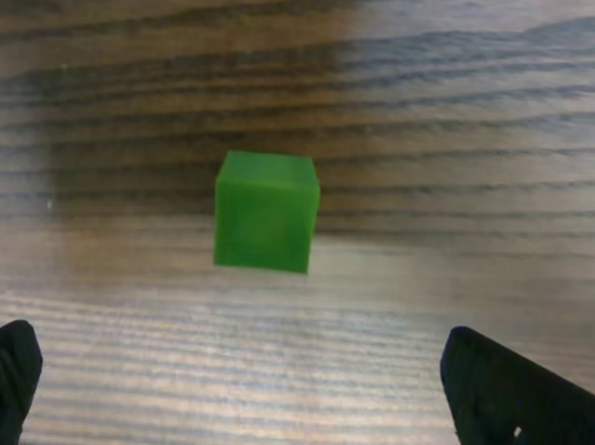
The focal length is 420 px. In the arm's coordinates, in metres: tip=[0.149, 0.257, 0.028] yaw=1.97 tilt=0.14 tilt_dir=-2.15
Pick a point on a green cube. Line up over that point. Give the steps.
Green cube: pixel (267, 212)
Spot straight below the gripper: (251, 258)
Error right in the image: about 0.005 m
Error up in the image: about 0.027 m
Image right, in the arm's axes = (cos(yaw), sin(yaw)) = (cos(1.97), sin(1.97)) = (-0.389, 0.921)
Image up, in the arm's axes = (-sin(yaw), cos(yaw)) = (-0.921, -0.389)
Move = error right * image right + error up * image up = 0.005 * (-0.389, 0.921) + 0.027 * (-0.921, -0.389) = (-0.027, -0.006) m
Target = tip + move = (0.149, 0.257) + (-0.027, -0.006) = (0.122, 0.251) m
Distance to move = sqrt((-0.027)^2 + (-0.006)^2) = 0.028 m
Lined up to begin with (within 0.02 m)? 0.028 >= 0.02, so no
